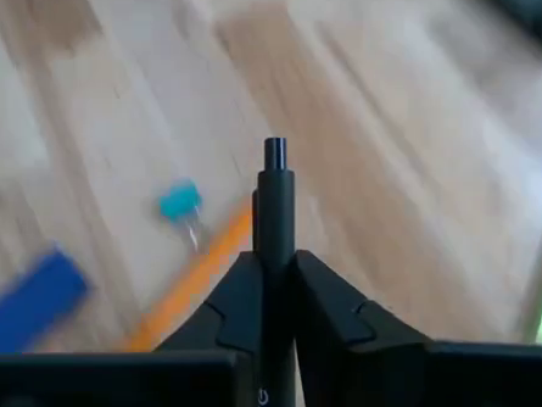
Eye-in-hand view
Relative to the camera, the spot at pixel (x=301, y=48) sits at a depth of 18.5 centimeters.
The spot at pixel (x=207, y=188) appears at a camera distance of 15.8 centimeters.
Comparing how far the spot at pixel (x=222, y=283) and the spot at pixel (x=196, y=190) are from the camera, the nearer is the spot at pixel (x=222, y=283).
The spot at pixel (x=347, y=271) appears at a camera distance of 15.4 centimeters.
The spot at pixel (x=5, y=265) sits 13.9 centimeters from the camera.
